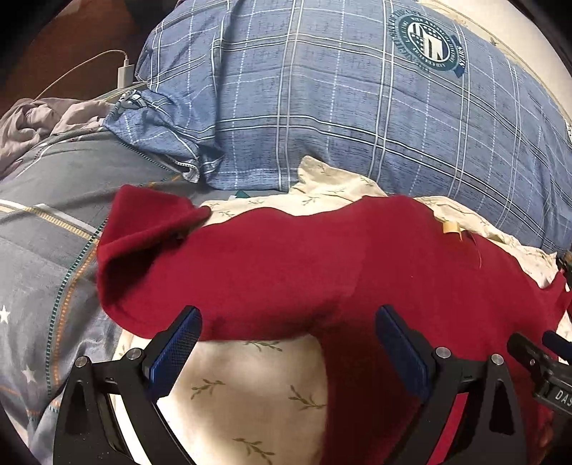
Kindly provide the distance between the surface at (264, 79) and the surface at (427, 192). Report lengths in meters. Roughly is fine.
0.38
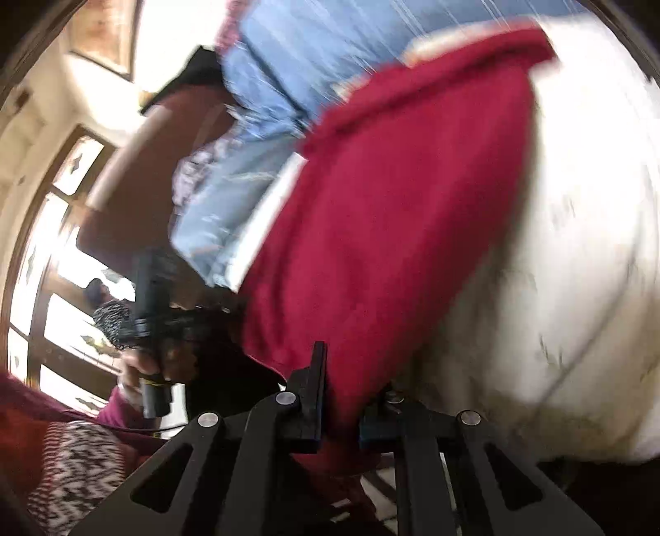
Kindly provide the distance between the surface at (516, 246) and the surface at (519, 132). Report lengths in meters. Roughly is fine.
0.08
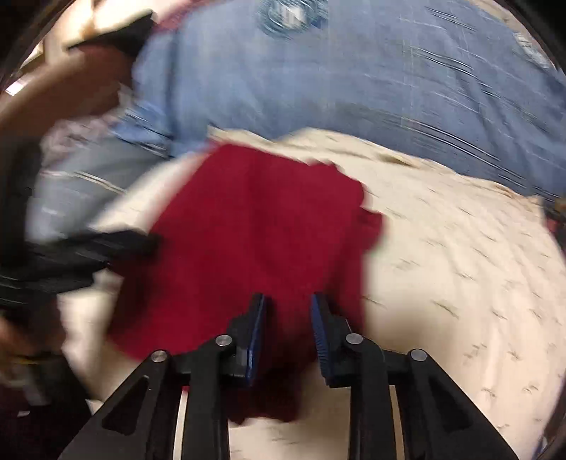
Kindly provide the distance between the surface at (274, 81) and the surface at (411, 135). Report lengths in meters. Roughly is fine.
0.26
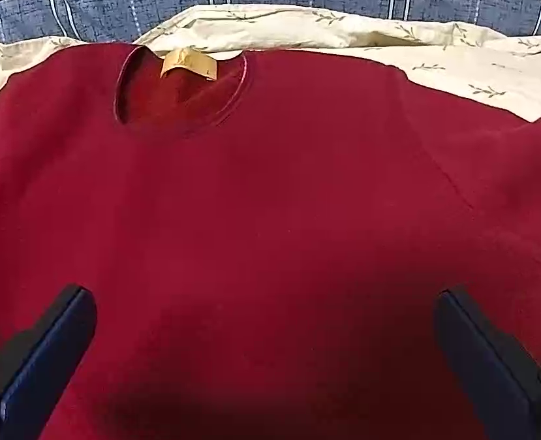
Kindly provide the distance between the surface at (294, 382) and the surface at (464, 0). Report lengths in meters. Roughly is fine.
0.33
